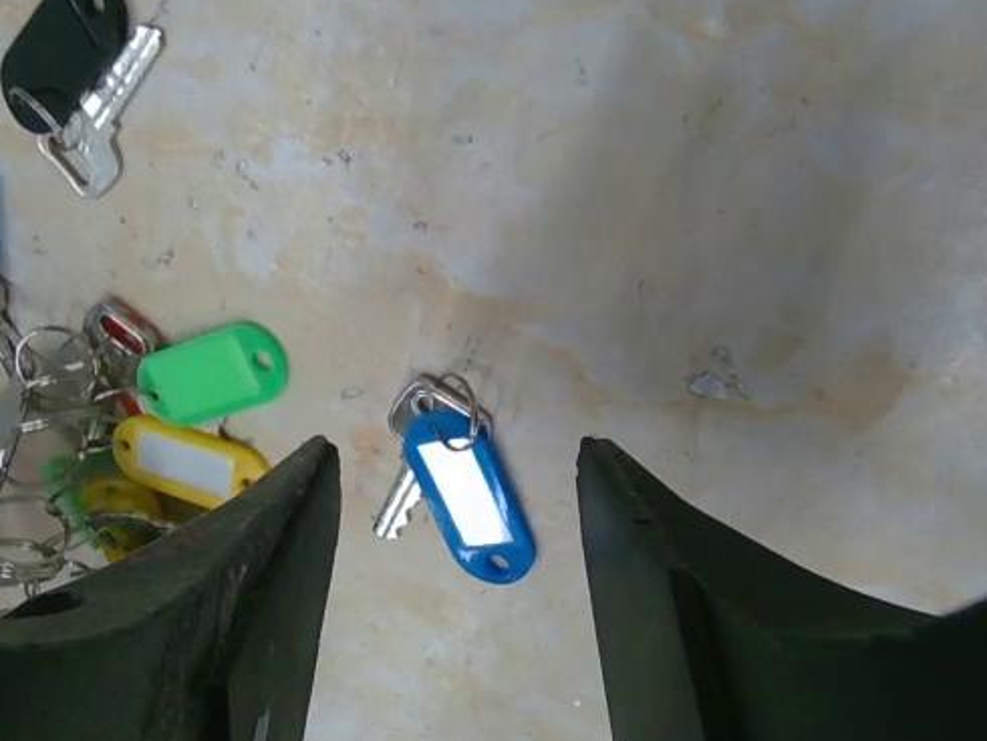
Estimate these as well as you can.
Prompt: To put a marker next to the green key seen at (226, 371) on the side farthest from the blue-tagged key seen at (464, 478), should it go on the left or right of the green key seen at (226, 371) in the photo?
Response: Left

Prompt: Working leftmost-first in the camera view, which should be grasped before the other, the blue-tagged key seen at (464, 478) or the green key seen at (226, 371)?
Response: The green key

